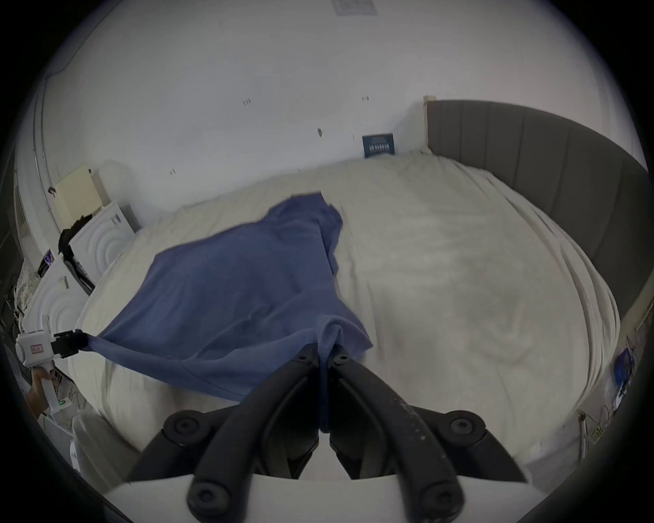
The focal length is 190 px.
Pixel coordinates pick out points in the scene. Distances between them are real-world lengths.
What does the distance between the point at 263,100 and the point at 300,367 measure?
114.3 centimetres

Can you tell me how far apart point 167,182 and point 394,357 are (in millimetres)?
1523

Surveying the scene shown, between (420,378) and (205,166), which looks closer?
(420,378)

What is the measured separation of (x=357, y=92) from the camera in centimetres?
73.2

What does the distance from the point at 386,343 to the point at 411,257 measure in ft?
0.52

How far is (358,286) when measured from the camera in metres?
0.29

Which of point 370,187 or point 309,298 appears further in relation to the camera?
point 370,187

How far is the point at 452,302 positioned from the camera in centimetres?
23.1

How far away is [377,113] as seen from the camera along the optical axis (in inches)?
31.85

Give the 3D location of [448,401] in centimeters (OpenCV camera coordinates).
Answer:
(13.0, 15.0, 14.5)

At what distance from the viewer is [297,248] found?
368mm

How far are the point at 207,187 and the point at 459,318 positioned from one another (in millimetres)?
1344

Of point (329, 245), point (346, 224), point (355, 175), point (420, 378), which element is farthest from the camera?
point (355, 175)

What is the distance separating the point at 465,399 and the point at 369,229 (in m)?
0.34

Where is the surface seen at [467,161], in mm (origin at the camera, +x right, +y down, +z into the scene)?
(533, -382, 541)

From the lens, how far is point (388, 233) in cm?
36.7

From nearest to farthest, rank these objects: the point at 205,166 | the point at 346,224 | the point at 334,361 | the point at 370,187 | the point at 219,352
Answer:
the point at 334,361 → the point at 219,352 → the point at 346,224 → the point at 370,187 → the point at 205,166

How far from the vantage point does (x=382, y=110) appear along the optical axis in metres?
0.79

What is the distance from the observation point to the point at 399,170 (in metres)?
0.64

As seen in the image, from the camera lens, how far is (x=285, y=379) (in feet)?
0.23

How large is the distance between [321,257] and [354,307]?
0.11m

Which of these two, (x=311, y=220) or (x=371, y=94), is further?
(x=371, y=94)

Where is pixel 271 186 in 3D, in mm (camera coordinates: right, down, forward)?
(-250, -338, 800)
